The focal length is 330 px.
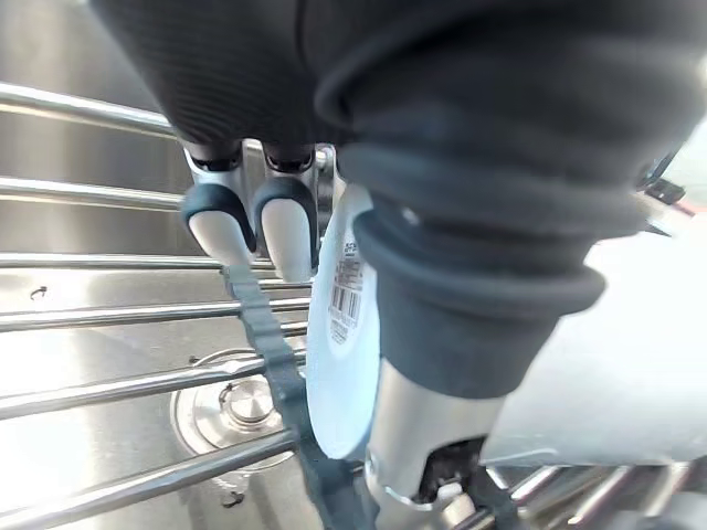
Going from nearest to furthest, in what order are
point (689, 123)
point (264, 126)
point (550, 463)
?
point (689, 123) < point (264, 126) < point (550, 463)

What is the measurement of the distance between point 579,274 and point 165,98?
9.0 centimetres

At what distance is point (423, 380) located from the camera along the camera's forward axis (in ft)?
0.228

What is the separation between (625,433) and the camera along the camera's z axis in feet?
0.337

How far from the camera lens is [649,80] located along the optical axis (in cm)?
4.5

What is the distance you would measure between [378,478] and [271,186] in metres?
0.092

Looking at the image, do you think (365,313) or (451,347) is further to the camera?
(365,313)

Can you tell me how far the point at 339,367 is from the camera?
102 mm

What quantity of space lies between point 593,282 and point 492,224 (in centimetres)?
2.8

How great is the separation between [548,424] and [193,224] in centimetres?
12.3

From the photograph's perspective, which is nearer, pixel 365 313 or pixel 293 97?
pixel 293 97

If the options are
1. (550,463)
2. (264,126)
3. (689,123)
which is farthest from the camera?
(550,463)

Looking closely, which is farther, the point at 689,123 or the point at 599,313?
the point at 599,313

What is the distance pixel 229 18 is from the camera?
5.3cm

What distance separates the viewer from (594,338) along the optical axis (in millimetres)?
92

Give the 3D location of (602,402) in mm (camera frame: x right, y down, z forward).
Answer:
(69, 37, 96)

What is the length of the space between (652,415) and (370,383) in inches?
3.49

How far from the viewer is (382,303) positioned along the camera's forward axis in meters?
0.072

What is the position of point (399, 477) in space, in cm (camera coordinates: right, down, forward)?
(0.9, 5.2, 8.5)

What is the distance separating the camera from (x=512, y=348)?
6.6 centimetres

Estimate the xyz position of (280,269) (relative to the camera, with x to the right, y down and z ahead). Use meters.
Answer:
(-0.032, -0.002, 0.131)

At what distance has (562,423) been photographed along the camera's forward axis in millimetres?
98

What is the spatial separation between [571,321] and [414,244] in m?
0.059
